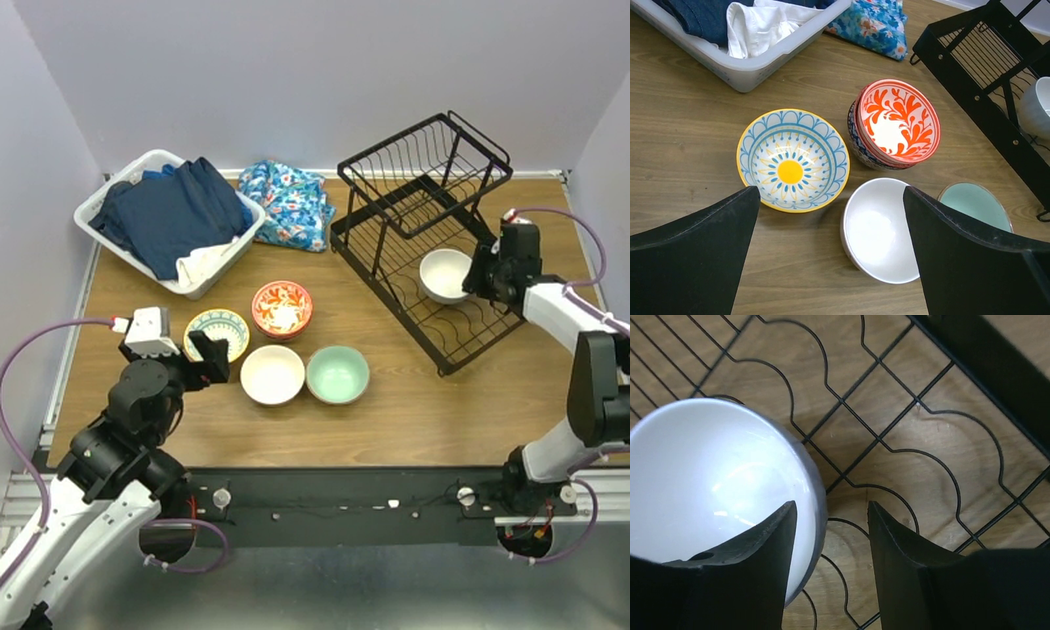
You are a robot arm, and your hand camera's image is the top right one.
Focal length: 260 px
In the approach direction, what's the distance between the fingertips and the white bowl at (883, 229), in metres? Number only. 0.06
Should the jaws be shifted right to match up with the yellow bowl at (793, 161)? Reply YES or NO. NO
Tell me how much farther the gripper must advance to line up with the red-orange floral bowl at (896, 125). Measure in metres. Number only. 0.19
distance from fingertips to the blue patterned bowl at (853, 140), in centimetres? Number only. 18
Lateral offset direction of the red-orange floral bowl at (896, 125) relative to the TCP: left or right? right
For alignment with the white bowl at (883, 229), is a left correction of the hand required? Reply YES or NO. NO
